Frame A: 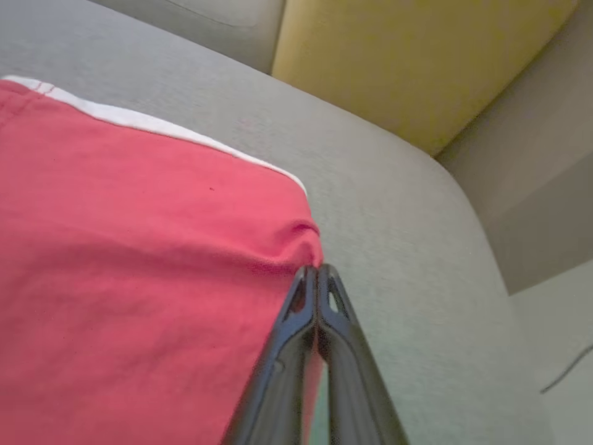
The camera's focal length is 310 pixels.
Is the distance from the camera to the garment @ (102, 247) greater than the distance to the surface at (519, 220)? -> No
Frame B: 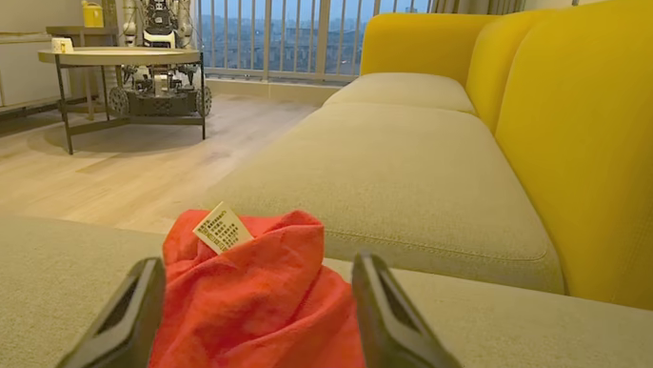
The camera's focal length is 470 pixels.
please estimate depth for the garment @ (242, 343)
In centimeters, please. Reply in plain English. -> It's 23.1 centimetres away.
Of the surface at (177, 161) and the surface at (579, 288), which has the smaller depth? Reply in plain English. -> I'd say the surface at (579, 288).
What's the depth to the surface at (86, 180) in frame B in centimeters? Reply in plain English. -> Approximately 179.1 centimetres.
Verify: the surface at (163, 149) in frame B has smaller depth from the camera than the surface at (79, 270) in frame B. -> No
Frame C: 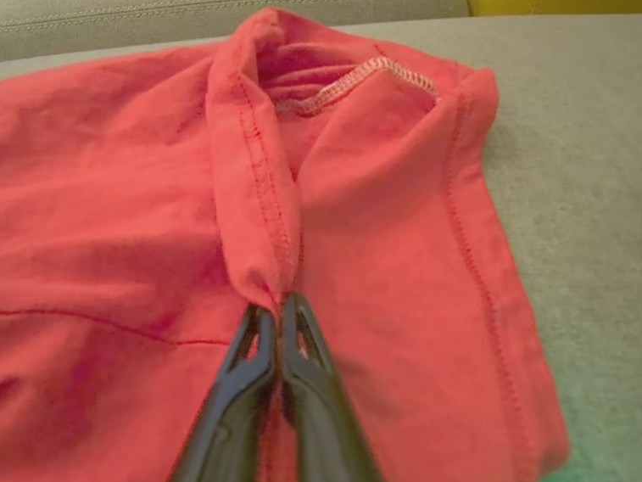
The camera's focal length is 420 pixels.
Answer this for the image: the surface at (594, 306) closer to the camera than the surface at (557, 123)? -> Yes
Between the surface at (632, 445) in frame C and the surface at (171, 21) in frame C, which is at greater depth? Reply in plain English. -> The more distant is the surface at (171, 21) in frame C.
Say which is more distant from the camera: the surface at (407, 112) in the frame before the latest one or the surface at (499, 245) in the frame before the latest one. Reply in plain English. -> The surface at (407, 112) in the frame before the latest one, by depth.
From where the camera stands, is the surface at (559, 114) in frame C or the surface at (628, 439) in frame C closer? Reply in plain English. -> Pretty sure it's the surface at (628, 439) in frame C.
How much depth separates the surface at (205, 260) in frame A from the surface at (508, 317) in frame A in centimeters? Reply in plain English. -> Around 13.1 centimetres deeper.
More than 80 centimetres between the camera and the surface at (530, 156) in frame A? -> No
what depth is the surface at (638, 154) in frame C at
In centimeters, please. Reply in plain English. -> That's 18.9 centimetres.
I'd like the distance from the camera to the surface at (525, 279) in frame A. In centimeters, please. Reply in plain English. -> Approximately 48.0 centimetres.
